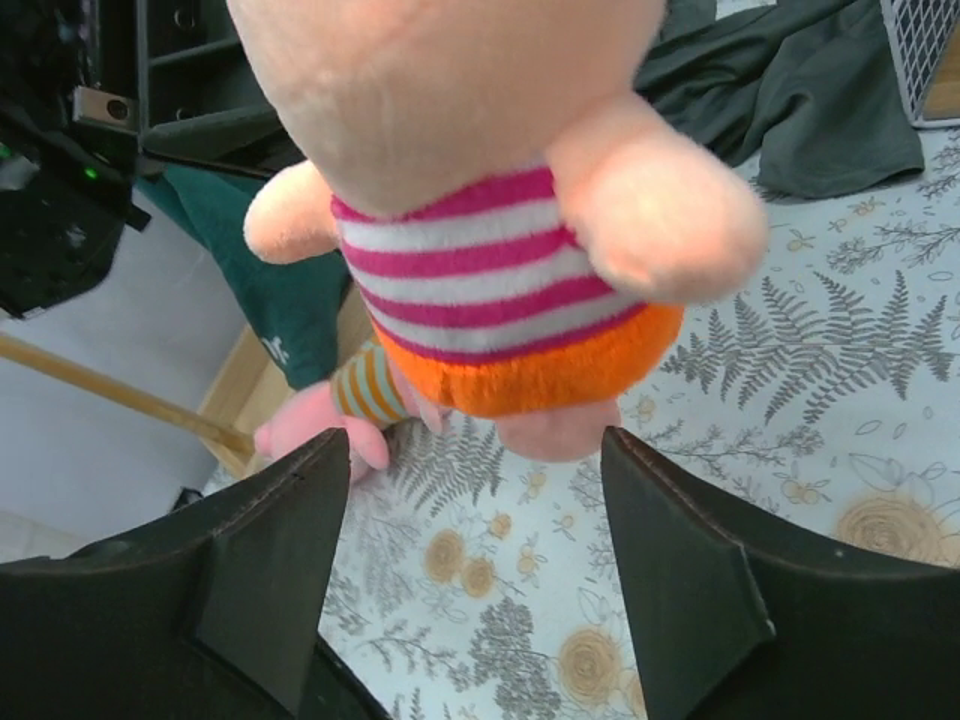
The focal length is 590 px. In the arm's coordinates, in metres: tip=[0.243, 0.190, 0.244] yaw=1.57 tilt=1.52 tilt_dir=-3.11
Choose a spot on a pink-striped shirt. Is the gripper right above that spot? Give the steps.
Pink-striped shirt: pixel (477, 278)
Spot straight below the gripper: (773, 618)
Gap right in the image ~ 0.033 m (as if seen from straight overhead; perspective puts the point's pixel left of the landing spot)
Gap up in the image ~ 0.007 m
Image right, in the arm's axes = (cos(yaw), sin(yaw)) = (cos(1.57), sin(1.57)) = (0.001, 1.000)
Image up, in the arm's axes = (-sin(yaw), cos(yaw)) = (-1.000, 0.001)
Move = gap right * image right + gap up * image up = 0.033 * (0.001, 1.000) + 0.007 * (-1.000, 0.001) = (-0.007, 0.033) m
Goal = tip + move = (0.243, 0.190) + (-0.007, 0.033) = (0.236, 0.223) m
Length of the move = sqrt((-0.007)**2 + 0.033**2) = 0.034 m
Lined up (within 0.02 m)? 0.034 >= 0.02, so no
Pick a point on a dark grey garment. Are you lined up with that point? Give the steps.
Dark grey garment: pixel (791, 81)
Spot straight below the gripper: (773, 618)
Gap right in the image ~ 0.117 m
Gap up in the image ~ 0.317 m
Image right, in the arm's axes = (cos(yaw), sin(yaw)) = (cos(1.57), sin(1.57)) = (0.001, 1.000)
Image up, in the arm's axes = (-sin(yaw), cos(yaw)) = (-1.000, 0.001)
Move = gap right * image right + gap up * image up = 0.117 * (0.001, 1.000) + 0.317 * (-1.000, 0.001) = (-0.317, 0.117) m
Goal = tip + move = (0.243, 0.190) + (-0.317, 0.117) = (-0.074, 0.307) m
Length of the move = sqrt((-0.317)**2 + 0.117**2) = 0.338 m
Lined up (within 0.02 m)? 0.338 >= 0.02, so no
